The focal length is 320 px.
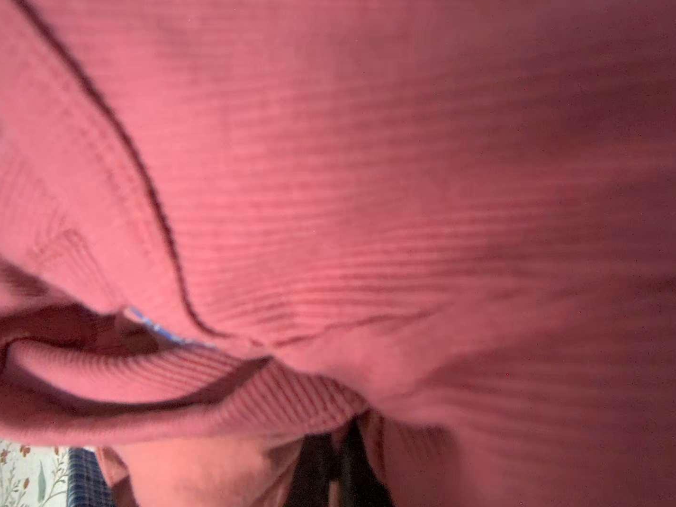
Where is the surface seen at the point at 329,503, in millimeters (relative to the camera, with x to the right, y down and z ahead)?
(-2, 54, 75)

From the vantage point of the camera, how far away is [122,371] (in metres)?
0.087

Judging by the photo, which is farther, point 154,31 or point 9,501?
point 9,501

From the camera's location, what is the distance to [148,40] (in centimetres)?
4.7

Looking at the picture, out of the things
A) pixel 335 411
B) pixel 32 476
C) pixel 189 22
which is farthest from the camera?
pixel 32 476

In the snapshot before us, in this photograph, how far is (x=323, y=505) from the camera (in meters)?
0.070

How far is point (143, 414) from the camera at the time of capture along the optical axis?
3.59 inches

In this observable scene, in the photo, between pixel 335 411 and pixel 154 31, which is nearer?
pixel 154 31

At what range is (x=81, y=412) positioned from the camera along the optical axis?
0.098 metres

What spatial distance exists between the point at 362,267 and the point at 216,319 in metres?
0.031

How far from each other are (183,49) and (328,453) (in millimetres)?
86

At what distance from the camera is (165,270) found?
0.059 meters

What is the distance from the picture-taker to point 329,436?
0.277ft

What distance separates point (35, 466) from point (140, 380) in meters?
0.341

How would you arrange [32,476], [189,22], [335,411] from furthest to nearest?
[32,476] → [335,411] → [189,22]

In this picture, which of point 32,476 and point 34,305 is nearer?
point 34,305

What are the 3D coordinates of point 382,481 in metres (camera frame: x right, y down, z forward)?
(0.010, 0.047, 0.071)

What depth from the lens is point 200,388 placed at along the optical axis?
85 mm

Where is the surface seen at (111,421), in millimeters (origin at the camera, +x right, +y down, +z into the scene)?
(-66, 46, 93)

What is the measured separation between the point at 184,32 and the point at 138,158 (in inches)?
0.80

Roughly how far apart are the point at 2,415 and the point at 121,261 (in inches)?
3.19

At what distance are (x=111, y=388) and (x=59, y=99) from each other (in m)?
0.072

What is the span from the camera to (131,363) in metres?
0.086
